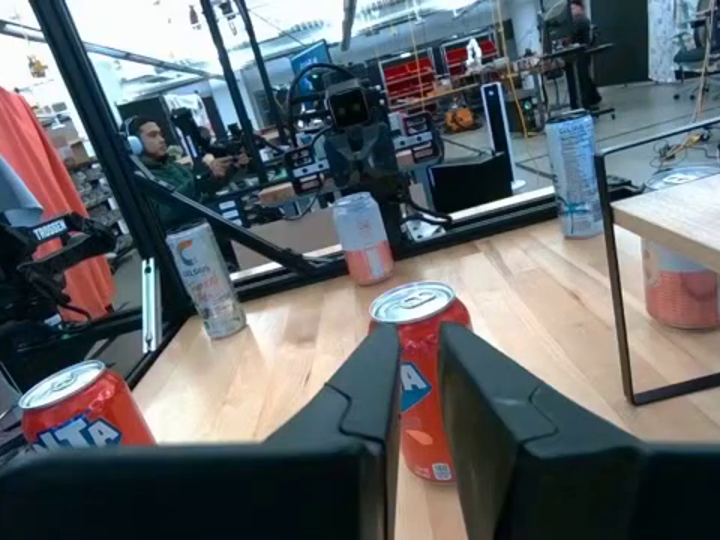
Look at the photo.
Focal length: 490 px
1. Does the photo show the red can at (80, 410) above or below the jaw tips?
below
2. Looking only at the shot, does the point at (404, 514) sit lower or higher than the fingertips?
lower
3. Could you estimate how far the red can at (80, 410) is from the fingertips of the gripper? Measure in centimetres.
29.0
